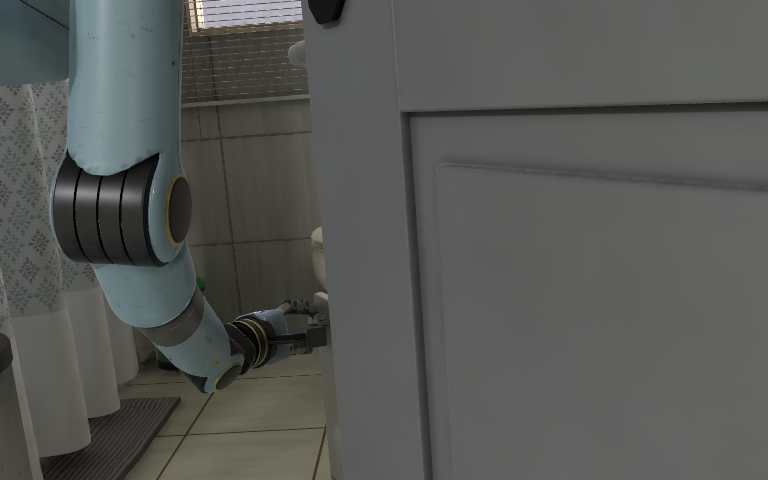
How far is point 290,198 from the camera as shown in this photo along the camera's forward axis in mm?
2237

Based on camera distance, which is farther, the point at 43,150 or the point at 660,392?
the point at 43,150

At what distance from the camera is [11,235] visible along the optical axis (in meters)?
1.326

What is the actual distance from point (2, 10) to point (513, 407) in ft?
1.464

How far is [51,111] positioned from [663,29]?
1.395 metres

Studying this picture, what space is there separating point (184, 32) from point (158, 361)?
981mm

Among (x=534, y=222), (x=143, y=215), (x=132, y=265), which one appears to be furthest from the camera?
(x=132, y=265)

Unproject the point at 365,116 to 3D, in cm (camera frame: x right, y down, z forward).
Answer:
(-1.4, -9.5, 55.8)

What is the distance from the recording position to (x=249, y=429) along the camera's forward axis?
1.708 meters

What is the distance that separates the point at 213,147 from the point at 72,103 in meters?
1.694

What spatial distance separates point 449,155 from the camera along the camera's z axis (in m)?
0.486

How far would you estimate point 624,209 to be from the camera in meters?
0.355

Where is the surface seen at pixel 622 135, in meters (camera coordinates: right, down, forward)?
(0.118, -0.052, 0.357)

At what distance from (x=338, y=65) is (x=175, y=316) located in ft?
0.875

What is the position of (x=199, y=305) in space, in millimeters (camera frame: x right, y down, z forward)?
(-178, 63, 697)

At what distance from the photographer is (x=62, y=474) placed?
1.540 metres

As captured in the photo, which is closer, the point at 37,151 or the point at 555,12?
the point at 555,12

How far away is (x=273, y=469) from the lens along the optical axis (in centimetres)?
151.4

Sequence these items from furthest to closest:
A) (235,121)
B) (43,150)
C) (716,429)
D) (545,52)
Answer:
(235,121), (43,150), (545,52), (716,429)

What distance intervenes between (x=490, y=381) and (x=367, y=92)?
0.765 feet

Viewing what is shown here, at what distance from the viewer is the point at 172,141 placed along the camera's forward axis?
574 millimetres

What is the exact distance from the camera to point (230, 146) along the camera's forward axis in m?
2.211

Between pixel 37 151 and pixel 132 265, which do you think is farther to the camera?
pixel 37 151
